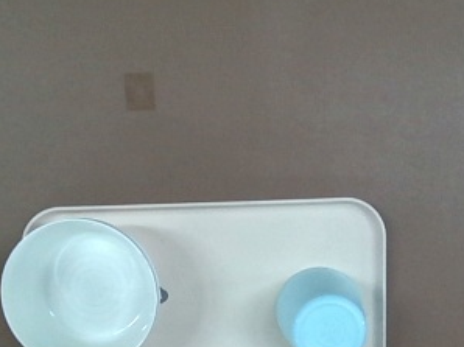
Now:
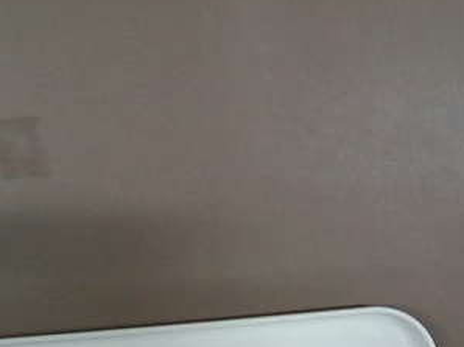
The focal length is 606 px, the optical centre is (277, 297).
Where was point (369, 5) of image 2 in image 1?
[351, 15]
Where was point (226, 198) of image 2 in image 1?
[260, 127]
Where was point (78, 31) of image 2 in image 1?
[179, 23]
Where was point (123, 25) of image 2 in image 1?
[205, 21]
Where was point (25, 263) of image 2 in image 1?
[137, 161]
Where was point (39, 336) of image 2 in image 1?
[142, 207]
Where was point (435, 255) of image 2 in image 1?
[387, 170]
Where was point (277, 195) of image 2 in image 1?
[291, 127]
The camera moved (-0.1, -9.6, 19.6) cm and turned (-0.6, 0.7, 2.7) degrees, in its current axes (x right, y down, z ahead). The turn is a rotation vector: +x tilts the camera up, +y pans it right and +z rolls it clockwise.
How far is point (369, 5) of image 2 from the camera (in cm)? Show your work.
Match in image 1: (351, 15)
Lens distortion: small
Corrected for the turn = (351, 15) rotated by (0.6, -0.7, -2.7) degrees = (330, 5)
Shift in x = 330 - 369 = -39 px
Pixels from centre = 330 - 277 = 53 px
Depth = (focal length * move right - pixels from centre * move ahead) / shift = (606 * (-0.1) - 53 * 19.6) / (-39) = (-60.6 - 1038.8) / (-39) = -1099.4 / (-39) = 28.2 cm
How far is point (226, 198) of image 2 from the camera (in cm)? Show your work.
Match in image 1: (260, 127)
Lens distortion: small
Corrected for the turn = (260, 127) rotated by (0.6, -0.7, -2.7) degrees = (244, 121)
Shift in y = 121 - 198 = -77 px
Pixels from centre = 121 - 297 = -176 px
Depth = (focal length * move down - pixels from centre * move ahead) / shift = (606 * (-9.6) - (-176) * 19.6) / (-77) = (-5817.6 - (-3449.6)) / (-77) = -2368 / (-77) = 30.8 cm
